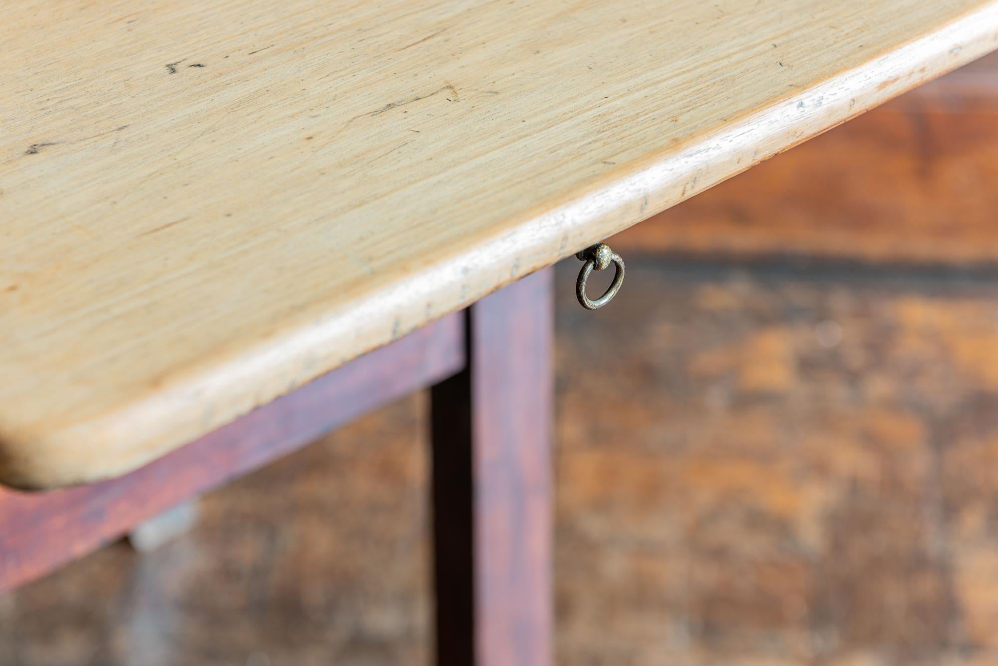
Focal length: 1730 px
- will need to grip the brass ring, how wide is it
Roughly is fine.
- 19 millimetres
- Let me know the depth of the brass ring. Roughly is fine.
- 759 millimetres
